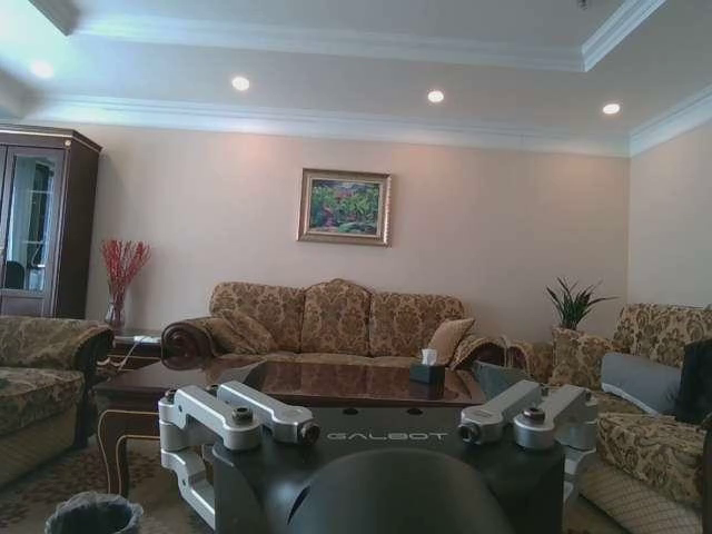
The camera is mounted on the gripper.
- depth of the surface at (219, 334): 2.8 meters
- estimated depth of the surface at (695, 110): 3.1 meters
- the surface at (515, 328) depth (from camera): 3.6 meters
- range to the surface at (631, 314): 2.5 meters
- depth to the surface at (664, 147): 3.4 meters
